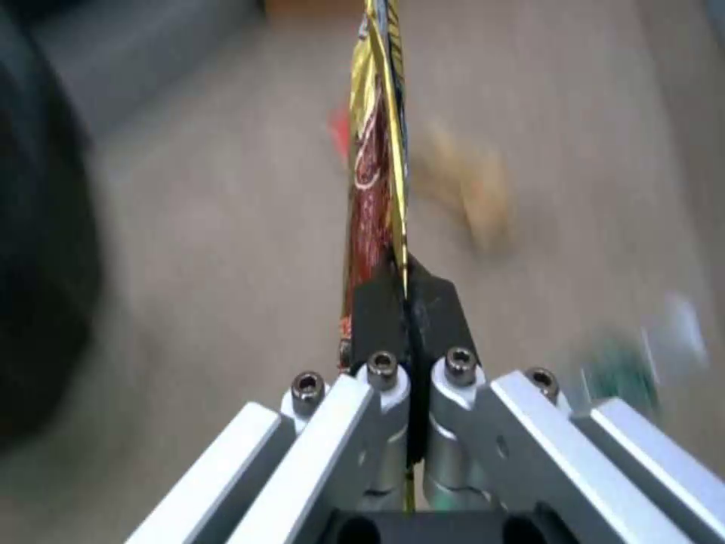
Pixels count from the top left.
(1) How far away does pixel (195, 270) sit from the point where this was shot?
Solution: The scene depth at pixel (195, 270) is 0.541 m.
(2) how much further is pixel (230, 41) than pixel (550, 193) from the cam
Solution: The distance from the camera to pixel (230, 41) exceeds that to pixel (550, 193) by 0.559 m.
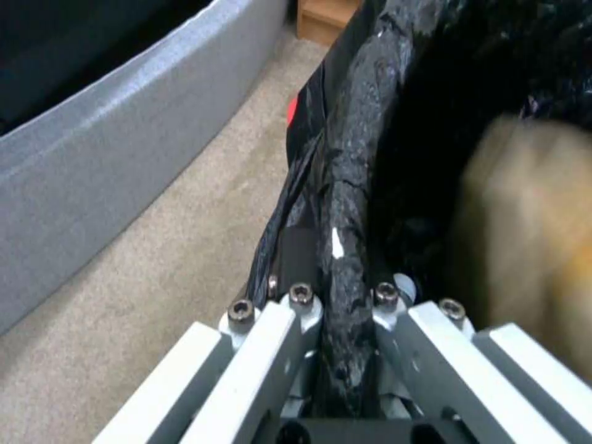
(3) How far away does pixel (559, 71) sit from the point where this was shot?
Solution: The scene depth at pixel (559, 71) is 0.152 m.
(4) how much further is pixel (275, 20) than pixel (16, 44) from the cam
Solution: The distance from the camera to pixel (275, 20) exceeds that to pixel (16, 44) by 0.433 m.
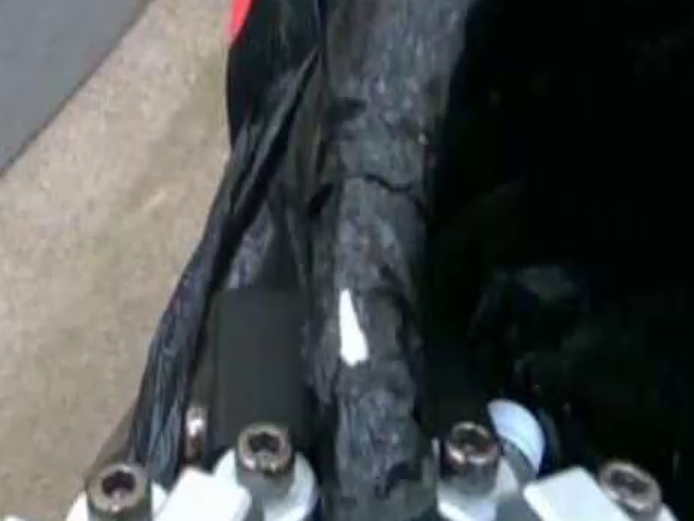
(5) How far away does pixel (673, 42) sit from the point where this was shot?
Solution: The scene depth at pixel (673, 42) is 0.191 m.
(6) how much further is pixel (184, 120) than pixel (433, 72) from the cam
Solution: The distance from the camera to pixel (184, 120) exceeds that to pixel (433, 72) by 0.506 m.
